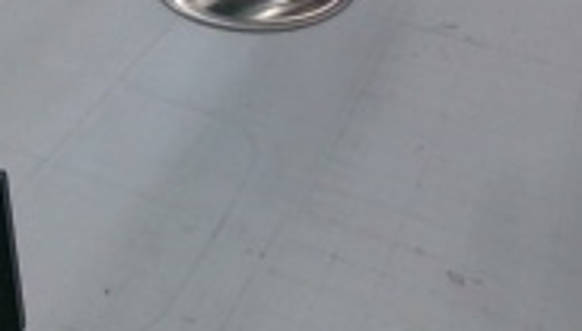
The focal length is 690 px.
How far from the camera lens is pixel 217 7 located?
44.7cm

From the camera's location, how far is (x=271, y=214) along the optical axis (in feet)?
1.106

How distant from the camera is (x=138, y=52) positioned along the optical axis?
41.8 cm

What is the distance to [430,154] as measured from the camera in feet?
1.221

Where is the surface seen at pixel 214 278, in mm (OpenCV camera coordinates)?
(-34, 51, 310)

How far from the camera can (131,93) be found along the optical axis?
39.2 cm

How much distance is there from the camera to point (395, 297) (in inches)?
12.15

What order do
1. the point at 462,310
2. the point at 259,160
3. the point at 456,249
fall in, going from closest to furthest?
1. the point at 462,310
2. the point at 456,249
3. the point at 259,160

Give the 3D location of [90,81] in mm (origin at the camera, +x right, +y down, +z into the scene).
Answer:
(-116, -49, 397)

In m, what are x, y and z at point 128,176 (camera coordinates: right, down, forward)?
(-0.082, 0.006, 0.349)

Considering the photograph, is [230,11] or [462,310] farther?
[230,11]

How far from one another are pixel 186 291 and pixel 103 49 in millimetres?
183

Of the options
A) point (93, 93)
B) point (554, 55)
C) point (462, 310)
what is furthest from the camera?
point (554, 55)

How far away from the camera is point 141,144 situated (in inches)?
14.36

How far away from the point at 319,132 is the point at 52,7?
20.0 cm

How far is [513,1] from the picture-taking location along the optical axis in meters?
0.480

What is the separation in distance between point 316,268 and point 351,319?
30mm

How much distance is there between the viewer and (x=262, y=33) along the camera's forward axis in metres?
0.439

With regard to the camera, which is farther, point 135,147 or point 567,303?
point 135,147

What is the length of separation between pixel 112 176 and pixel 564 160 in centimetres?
23.9

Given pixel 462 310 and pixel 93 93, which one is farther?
pixel 93 93

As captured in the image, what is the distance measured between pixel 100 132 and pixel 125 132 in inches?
0.53

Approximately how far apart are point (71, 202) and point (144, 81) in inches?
3.77
